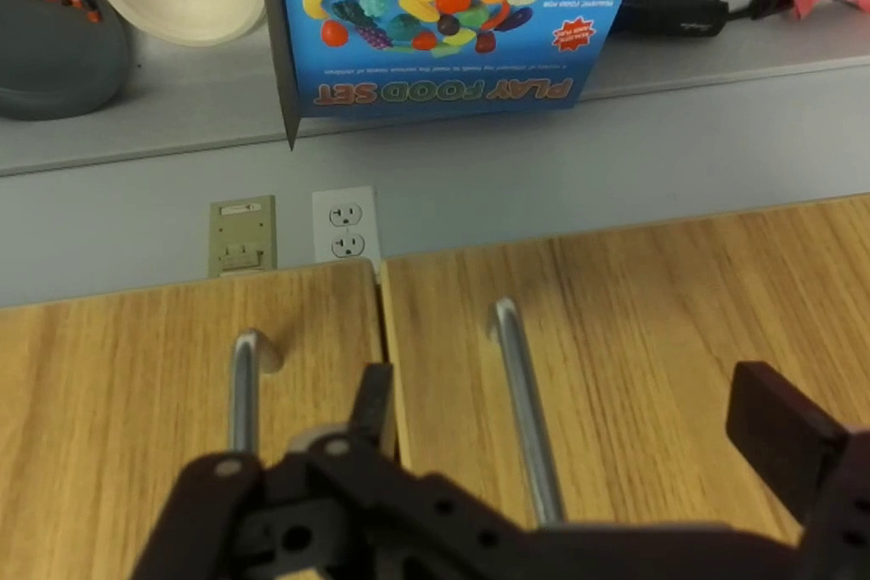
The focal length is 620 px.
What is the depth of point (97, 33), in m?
0.662
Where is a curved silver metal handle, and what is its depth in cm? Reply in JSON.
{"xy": [508, 332], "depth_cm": 18.1}
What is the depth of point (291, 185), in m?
0.680
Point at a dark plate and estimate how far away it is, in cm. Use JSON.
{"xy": [32, 64], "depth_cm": 68.0}
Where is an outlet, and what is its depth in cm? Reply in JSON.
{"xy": [346, 223], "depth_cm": 65.3}
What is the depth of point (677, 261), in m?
0.224
